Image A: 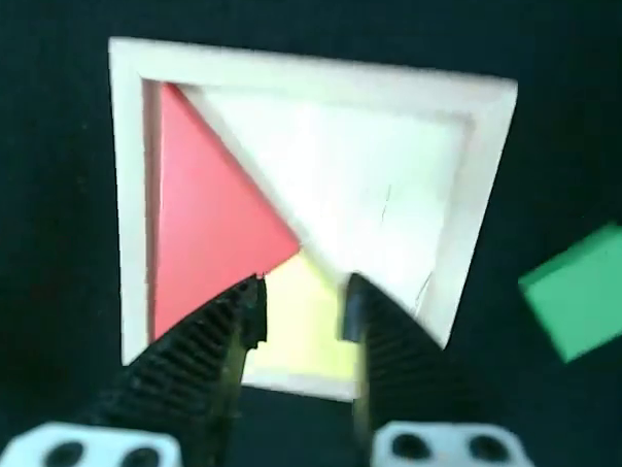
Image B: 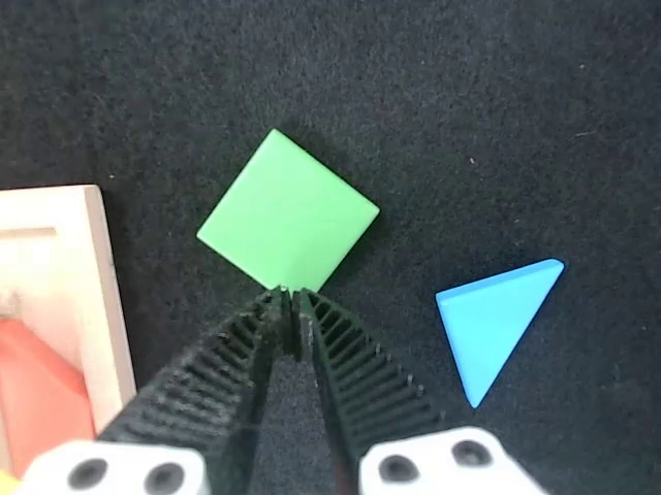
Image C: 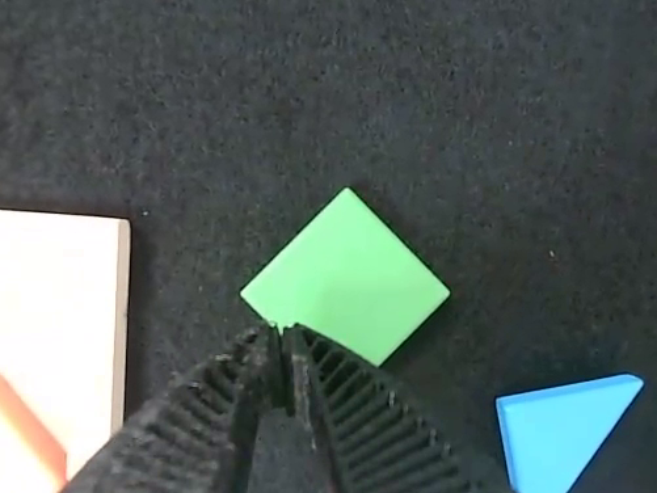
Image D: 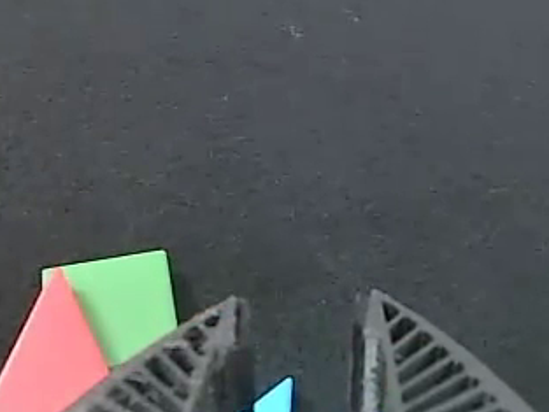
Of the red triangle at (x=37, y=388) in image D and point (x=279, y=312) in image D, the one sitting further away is point (x=279, y=312) in image D.
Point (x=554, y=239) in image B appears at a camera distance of 13.1 cm.
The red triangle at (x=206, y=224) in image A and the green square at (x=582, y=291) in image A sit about 13.3 cm from each other.
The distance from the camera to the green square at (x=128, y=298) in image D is 20.7 cm.
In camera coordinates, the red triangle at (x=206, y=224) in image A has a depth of 16.6 cm.
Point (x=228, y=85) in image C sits 14.6 cm from the camera.
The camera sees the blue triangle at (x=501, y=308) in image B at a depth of 12.7 cm.
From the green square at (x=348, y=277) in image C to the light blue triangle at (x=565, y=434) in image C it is 6.4 cm.
